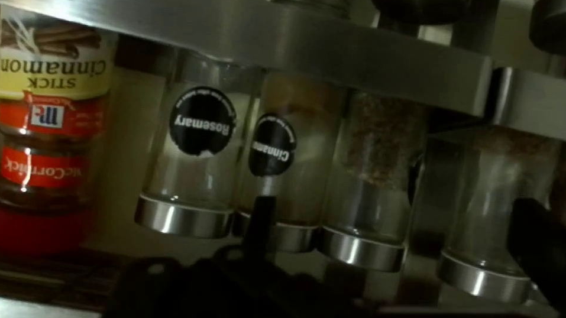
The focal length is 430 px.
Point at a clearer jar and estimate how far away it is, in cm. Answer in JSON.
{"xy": [383, 132], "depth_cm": 21.0}
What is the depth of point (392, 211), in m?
0.212
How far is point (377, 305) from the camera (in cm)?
25.3
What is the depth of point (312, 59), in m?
0.165
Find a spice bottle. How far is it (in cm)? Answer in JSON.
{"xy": [188, 188], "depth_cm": 19.2}
